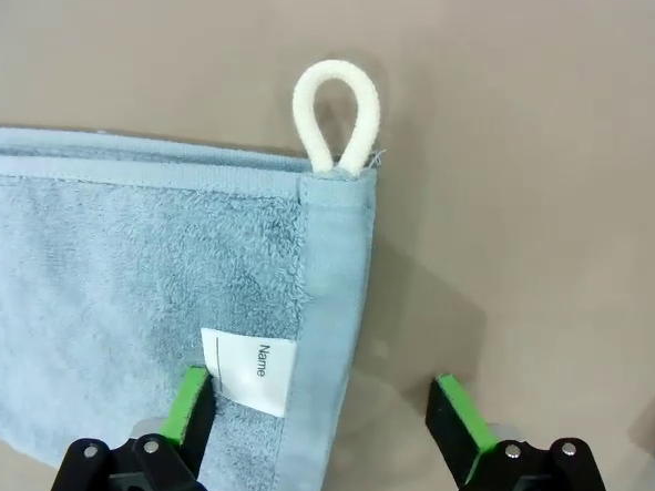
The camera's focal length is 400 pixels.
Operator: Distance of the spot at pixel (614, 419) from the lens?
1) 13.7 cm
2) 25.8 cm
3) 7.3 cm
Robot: 1) 13.7 cm
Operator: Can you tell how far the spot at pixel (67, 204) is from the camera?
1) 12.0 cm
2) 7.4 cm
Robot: 1) 12.0 cm
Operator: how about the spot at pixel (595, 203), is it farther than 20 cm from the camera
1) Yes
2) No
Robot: 2) No
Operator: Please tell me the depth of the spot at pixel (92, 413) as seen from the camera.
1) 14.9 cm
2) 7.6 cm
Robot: 1) 14.9 cm
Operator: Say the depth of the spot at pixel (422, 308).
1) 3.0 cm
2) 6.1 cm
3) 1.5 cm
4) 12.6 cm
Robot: 4) 12.6 cm
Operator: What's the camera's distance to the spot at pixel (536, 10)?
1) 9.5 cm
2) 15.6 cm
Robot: 1) 9.5 cm
